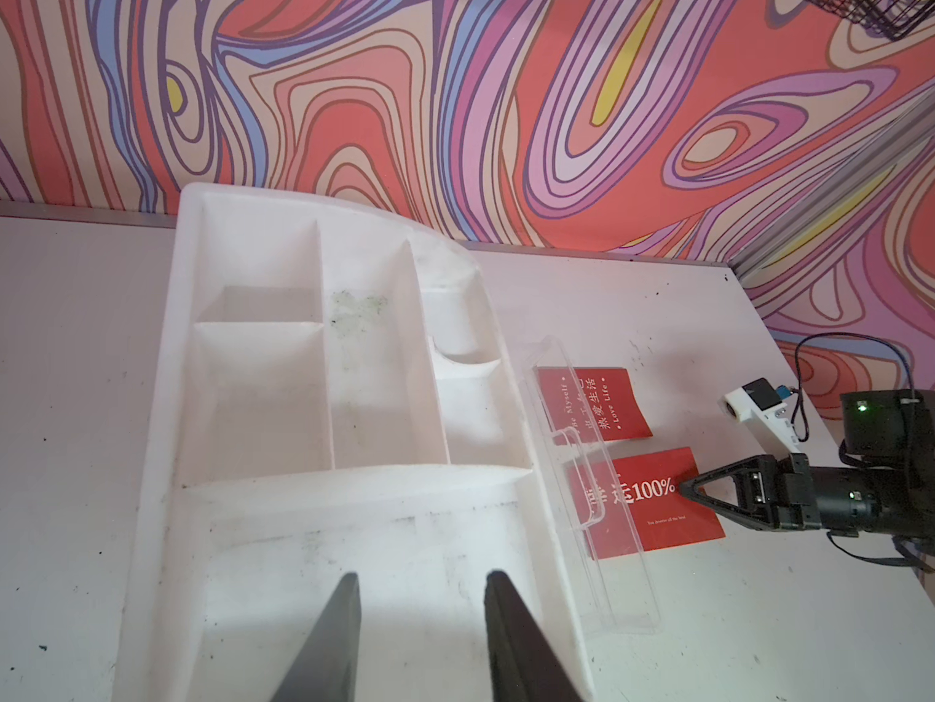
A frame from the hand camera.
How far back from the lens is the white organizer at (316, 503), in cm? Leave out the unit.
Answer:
19.0
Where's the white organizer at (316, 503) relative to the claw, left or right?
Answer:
left
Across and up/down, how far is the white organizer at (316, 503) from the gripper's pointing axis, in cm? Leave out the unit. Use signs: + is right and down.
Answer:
(-4.9, 5.2)
